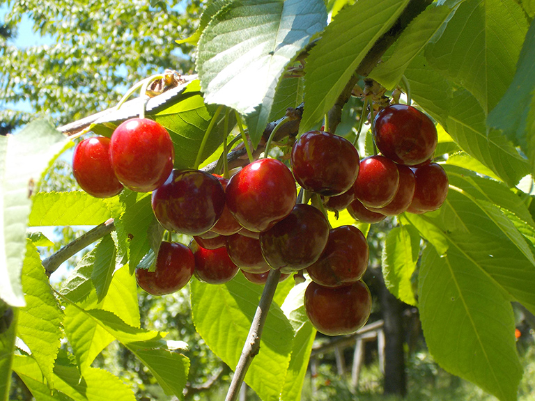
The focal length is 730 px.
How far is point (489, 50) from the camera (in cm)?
25.9
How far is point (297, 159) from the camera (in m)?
0.25
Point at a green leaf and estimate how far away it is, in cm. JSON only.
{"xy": [40, 314], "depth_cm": 26.0}
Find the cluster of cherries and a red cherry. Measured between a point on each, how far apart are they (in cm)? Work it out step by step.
Cluster of cherries: at (271, 207), depth ≈ 23.9 cm
Red cherry: at (189, 202), depth ≈ 24.1 cm
Difference across the image ≈ 2.7 cm
Depth difference = 24.1 − 23.9 = 0.2 cm
Total distance = √(difference across the image² + depth difference²) = √(2.7² + 0.2²) = 2.7 cm
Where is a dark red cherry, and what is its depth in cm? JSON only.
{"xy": [141, 154], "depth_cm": 23.5}
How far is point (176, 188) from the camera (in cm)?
24.7
